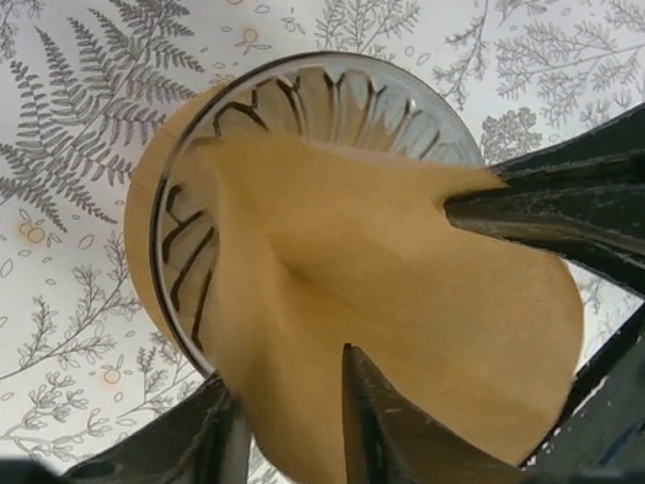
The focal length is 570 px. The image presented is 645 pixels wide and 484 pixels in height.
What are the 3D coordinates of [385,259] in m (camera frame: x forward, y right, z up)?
(0.166, 0.018, -0.005)

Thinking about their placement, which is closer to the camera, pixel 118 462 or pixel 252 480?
pixel 118 462

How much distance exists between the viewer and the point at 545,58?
0.426m

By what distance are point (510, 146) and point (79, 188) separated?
0.294m

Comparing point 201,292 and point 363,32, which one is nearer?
point 201,292

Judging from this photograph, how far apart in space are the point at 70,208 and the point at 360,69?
0.220m

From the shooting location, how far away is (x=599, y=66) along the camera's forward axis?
443 mm

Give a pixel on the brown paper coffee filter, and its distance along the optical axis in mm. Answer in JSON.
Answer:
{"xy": [411, 285], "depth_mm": 170}

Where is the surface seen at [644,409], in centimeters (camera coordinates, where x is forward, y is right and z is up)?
(48.4, 27.6, -14.4)

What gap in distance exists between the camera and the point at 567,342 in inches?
6.43

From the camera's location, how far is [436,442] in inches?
3.29

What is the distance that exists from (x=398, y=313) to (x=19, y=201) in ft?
0.788

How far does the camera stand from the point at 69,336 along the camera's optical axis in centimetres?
32.5

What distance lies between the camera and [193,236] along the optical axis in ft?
0.524

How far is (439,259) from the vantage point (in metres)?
0.165

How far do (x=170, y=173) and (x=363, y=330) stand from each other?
0.075 meters

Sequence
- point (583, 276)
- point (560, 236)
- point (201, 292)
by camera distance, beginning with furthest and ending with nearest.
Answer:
point (583, 276) > point (201, 292) > point (560, 236)

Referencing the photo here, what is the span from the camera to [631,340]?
47.6 cm
